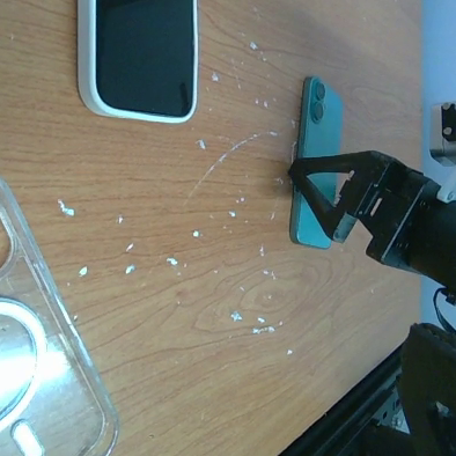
Q1. If this photo were flipped vertically, would the teal phone at [320, 127] appear on the right or left side of the gripper?
A1. right

Q2. Would cropping away the right half of this picture keep the teal phone at [320, 127] in view?
A2. no

